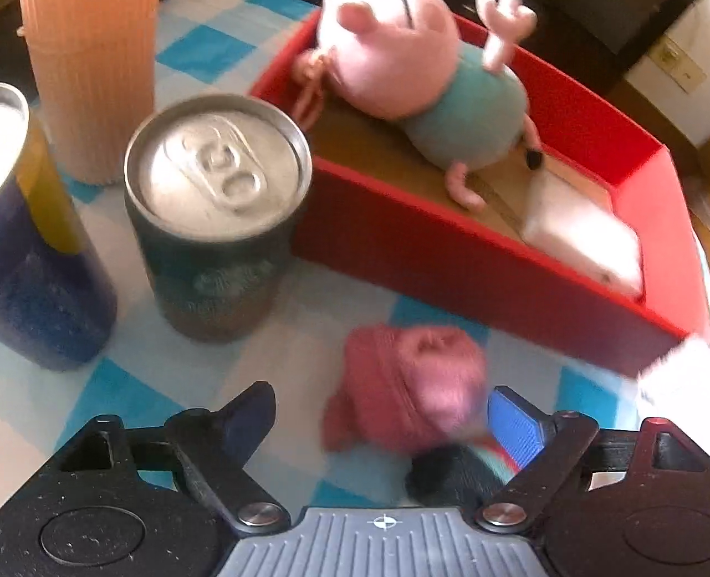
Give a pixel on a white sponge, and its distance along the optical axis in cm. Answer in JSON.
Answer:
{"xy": [584, 232], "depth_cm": 24.6}

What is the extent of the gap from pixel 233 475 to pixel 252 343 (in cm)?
11.2

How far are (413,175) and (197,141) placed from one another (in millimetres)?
159

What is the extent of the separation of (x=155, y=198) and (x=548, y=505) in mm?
112

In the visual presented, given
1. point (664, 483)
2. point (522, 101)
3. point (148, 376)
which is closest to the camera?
point (664, 483)

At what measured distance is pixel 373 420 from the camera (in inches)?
5.72

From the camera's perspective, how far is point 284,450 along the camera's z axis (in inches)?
6.58

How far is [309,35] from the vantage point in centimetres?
17.9

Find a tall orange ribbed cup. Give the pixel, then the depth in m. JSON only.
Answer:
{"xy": [92, 44], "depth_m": 0.109}

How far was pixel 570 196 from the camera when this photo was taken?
0.26 m

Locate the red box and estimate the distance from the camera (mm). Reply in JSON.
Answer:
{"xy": [441, 260], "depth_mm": 174}

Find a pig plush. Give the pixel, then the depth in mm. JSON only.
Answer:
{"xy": [417, 72], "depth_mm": 176}

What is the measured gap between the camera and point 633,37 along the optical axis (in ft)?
1.59

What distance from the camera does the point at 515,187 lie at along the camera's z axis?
0.27 metres

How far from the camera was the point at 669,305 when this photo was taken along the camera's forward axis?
0.22m

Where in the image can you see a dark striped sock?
(456, 470)

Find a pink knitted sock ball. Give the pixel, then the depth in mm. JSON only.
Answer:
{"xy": [413, 388], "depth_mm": 144}

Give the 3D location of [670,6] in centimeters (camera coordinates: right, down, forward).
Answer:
(49.7, -46.7, 40.0)

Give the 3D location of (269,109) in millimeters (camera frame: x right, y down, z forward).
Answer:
(-27, -55, 117)

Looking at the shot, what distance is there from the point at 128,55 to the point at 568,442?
0.635 ft

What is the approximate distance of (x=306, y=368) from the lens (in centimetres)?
18.5

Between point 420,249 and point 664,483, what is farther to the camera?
point 420,249

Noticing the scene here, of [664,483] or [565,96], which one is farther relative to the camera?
[565,96]
